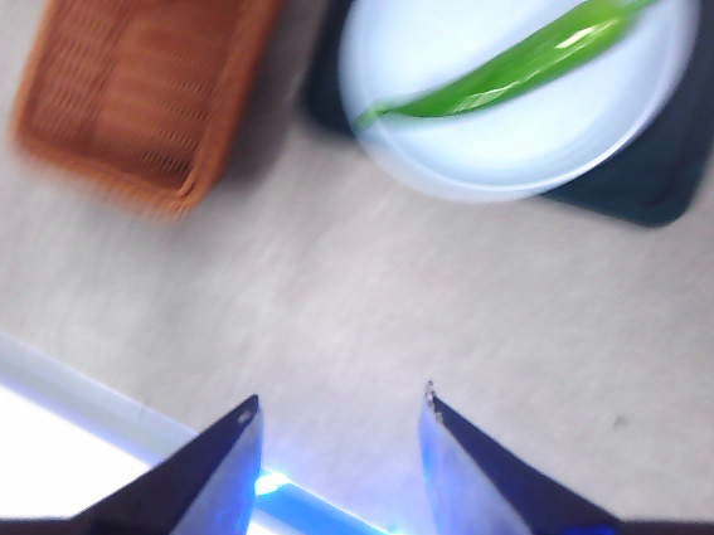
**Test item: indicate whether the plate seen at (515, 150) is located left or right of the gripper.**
right

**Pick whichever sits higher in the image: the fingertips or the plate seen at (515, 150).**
the plate seen at (515, 150)

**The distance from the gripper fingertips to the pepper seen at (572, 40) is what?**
30.4 centimeters

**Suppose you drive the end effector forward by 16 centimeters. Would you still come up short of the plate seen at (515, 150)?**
yes

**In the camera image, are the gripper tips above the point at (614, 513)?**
yes

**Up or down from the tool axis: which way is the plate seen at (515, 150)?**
up

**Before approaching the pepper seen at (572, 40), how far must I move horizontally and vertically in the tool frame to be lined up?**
13.2 centimeters right, then 9.3 centimeters up

